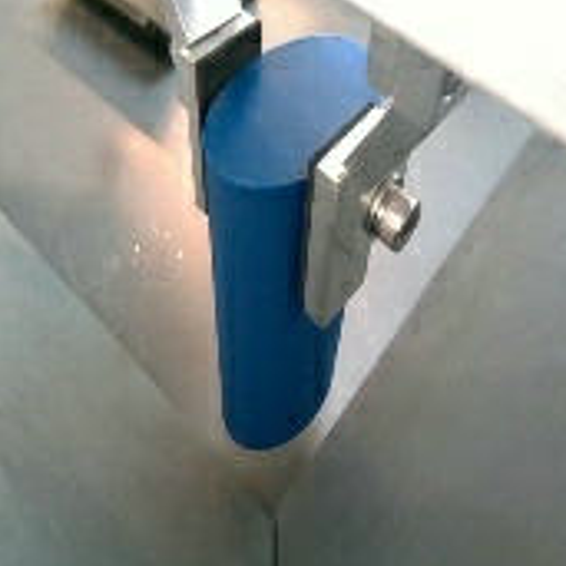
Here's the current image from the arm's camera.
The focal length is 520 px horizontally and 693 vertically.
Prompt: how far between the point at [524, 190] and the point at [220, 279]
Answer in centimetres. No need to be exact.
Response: The segment joining the point at [524, 190] and the point at [220, 279] has a length of 19cm.

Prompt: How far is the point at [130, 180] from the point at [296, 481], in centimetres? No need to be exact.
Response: A string stretched from the point at [130, 180] to the point at [296, 481] would measure 17cm.

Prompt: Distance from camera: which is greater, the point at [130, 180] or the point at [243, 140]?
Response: Of the point at [130, 180] and the point at [243, 140], the camera is farther from the point at [130, 180].

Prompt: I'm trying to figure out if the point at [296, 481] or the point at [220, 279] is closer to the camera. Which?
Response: Comparing the point at [296, 481] and the point at [220, 279], the smaller distance from the camera belongs to the point at [220, 279].

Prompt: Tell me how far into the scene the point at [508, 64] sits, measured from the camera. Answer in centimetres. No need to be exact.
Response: The point at [508, 64] sits 7cm from the camera.

